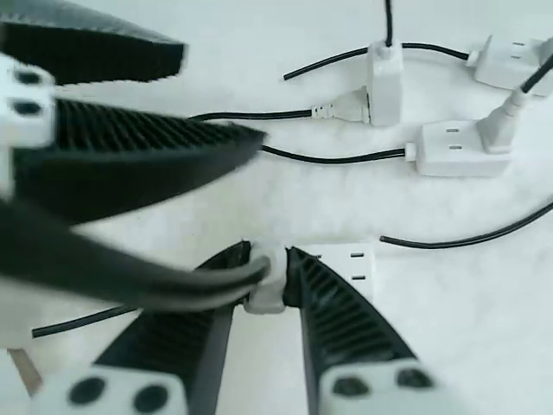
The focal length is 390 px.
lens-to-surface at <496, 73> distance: 10.1 in.
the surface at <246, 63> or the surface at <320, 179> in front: The surface at <320, 179>.
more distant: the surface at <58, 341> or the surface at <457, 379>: The surface at <58, 341>.
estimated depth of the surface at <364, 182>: 9.7 in.
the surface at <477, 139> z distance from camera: 8.9 in.
